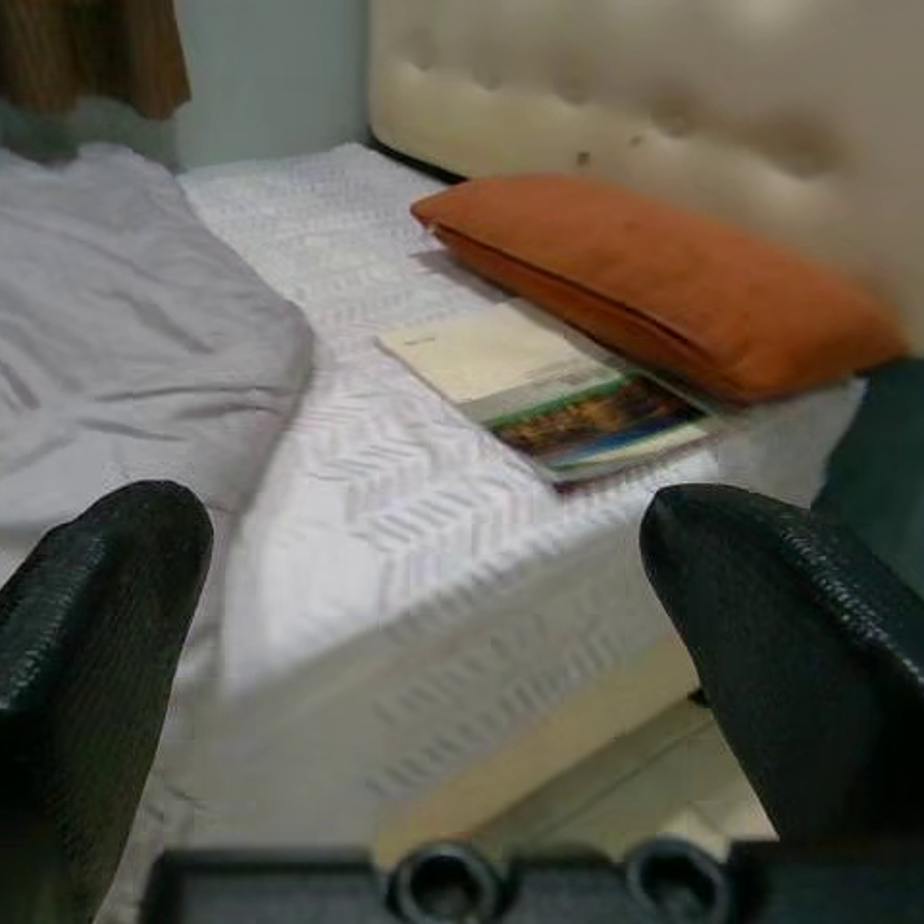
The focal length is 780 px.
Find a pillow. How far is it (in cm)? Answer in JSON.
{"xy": [697, 299], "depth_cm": 65.3}
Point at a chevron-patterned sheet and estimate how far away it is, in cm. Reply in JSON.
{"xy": [420, 597], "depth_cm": 50.1}
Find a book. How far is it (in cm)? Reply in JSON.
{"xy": [582, 414], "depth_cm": 66.3}
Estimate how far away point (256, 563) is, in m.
0.494
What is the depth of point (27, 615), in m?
0.065
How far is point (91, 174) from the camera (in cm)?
101.2
